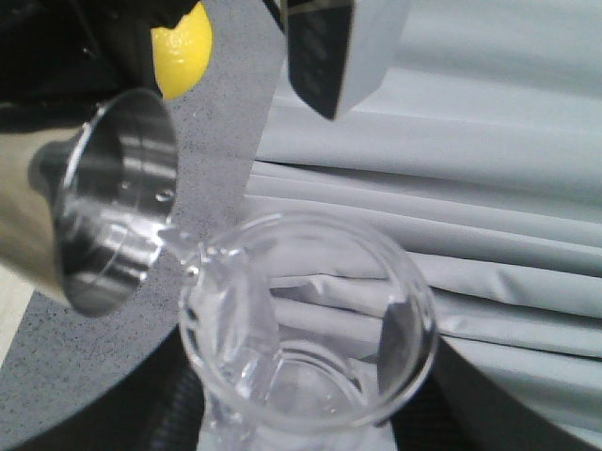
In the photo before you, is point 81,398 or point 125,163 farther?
point 81,398

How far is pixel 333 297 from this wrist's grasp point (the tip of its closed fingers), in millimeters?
15

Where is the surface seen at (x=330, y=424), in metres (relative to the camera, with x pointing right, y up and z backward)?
(0.005, -0.036, -0.081)

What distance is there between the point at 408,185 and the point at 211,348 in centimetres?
56.6

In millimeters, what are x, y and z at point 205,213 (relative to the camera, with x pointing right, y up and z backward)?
(-114, 2, -530)

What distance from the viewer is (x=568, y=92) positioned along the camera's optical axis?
0.669 m

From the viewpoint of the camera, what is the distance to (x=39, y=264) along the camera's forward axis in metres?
0.079

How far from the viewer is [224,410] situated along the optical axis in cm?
8.8

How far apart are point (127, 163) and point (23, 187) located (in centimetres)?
3.1

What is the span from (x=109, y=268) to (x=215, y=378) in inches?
1.33

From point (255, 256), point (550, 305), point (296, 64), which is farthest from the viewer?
point (550, 305)

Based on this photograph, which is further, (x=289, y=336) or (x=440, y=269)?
(x=440, y=269)

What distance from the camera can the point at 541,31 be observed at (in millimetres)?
651

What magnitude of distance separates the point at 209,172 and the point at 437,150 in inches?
11.90

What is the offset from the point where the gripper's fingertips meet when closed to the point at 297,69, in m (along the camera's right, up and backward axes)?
(-0.003, 0.073, -0.012)

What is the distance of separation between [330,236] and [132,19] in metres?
0.077

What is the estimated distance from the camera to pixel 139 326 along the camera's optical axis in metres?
0.434

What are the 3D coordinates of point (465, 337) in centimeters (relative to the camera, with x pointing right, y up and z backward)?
(18.1, -13.8, -52.3)

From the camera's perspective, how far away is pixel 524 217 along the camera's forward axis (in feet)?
1.838

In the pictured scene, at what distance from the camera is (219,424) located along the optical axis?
9.1 centimetres

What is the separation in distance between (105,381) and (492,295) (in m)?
0.418

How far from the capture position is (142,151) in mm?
105

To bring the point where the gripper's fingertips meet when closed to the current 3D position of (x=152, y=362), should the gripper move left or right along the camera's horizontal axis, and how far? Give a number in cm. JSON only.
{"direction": "left", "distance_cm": 2.9}

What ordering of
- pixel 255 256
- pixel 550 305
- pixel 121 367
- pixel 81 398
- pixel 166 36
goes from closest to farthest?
pixel 255 256
pixel 166 36
pixel 81 398
pixel 121 367
pixel 550 305

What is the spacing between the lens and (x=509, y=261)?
55.2 centimetres

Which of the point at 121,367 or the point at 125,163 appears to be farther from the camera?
the point at 121,367

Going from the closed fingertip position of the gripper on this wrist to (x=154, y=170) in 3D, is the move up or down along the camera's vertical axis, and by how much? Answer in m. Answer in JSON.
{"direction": "up", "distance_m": 0.042}
